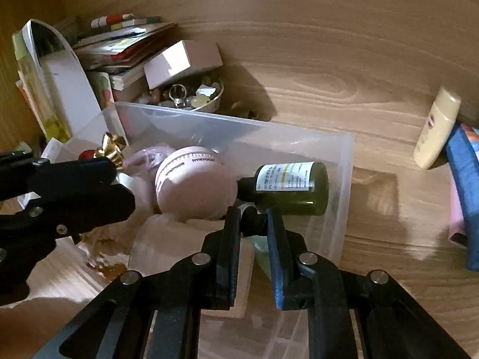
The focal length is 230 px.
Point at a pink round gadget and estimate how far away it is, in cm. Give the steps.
Pixel: (197, 186)
Edge pixels: (155, 185), (236, 181)
Size in the image = sqrt((236 - 155)^2 + (185 - 181)^2) = 81 px
Actual size ≈ 5.9 cm
Depth = focal length * actual size / size in the image = 230 * 5.9 / 81 = 16.8 cm
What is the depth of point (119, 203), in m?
0.095
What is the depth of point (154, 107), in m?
0.215
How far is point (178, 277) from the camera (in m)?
0.068
